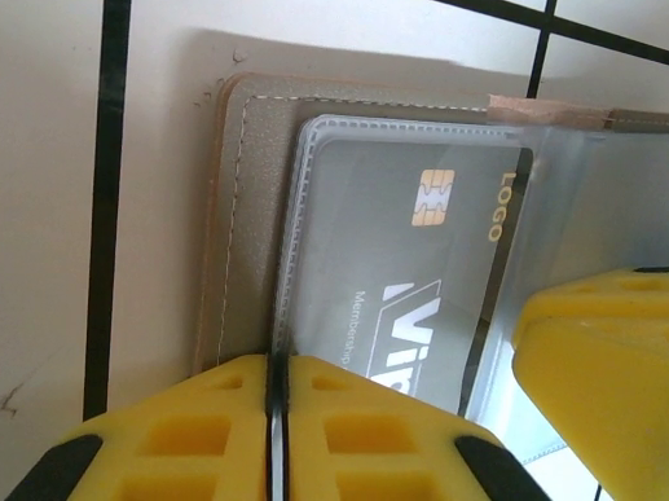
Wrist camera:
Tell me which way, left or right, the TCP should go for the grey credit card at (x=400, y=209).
Hmm, right.

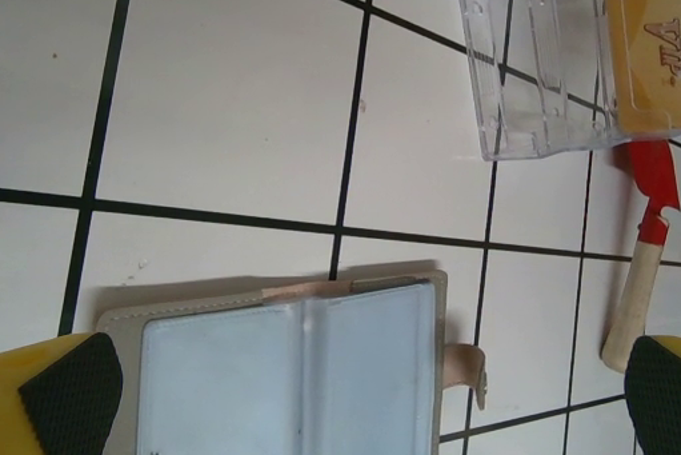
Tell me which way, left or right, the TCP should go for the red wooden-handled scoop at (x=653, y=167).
Hmm, right.

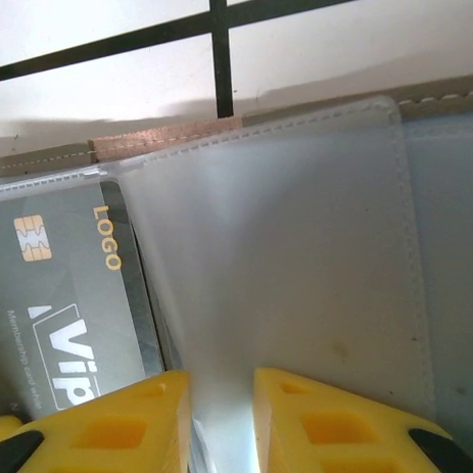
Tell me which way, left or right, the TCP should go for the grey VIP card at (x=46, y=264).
Hmm, left.

